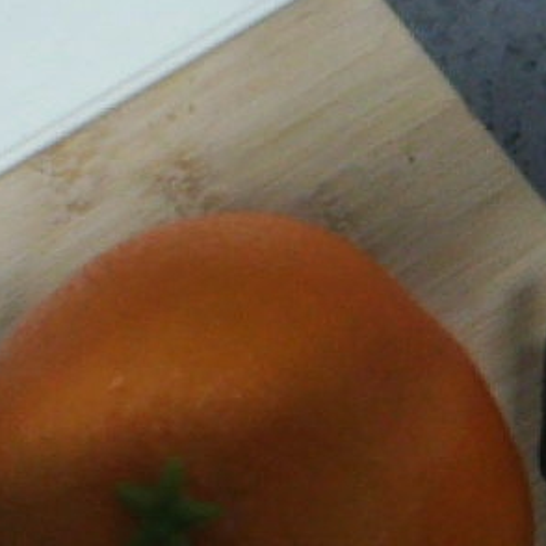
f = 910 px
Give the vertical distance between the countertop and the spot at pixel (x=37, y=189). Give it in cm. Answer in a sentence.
It's 1.5 centimeters up.
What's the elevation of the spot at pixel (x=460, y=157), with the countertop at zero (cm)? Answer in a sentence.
Its height is 1.5 centimeters.
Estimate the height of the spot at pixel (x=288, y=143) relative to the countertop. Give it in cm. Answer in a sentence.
Its height is 1.5 centimeters.
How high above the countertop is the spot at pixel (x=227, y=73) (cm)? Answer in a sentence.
Its height is 1.6 centimeters.
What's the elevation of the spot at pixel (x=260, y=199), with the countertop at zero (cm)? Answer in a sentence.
It's 1.5 centimeters up.
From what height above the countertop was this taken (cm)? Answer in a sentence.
It's 16.6 centimeters up.
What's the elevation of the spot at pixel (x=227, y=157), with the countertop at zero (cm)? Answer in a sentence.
Its height is 1.5 centimeters.
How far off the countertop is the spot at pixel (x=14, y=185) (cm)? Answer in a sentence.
It's 1.5 centimeters up.
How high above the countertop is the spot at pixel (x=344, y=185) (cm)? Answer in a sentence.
Its height is 1.5 centimeters.
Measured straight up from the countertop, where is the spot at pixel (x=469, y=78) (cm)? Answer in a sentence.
It's 0.0 centimeters up.
